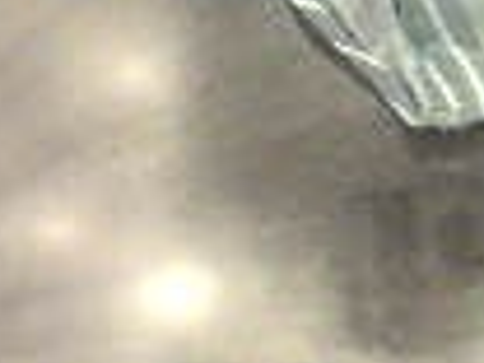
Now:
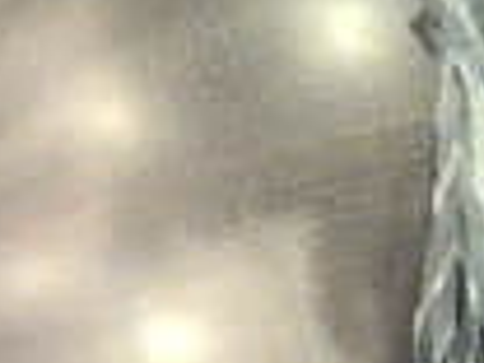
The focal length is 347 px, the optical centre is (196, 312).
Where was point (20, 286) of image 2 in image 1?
[11, 21]
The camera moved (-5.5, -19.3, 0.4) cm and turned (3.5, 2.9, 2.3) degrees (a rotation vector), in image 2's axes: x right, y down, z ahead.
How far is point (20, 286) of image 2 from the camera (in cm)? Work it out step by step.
In image 1: (11, 21)
Lens distortion: too large to triangulate
Depth ≈ 20.1 cm
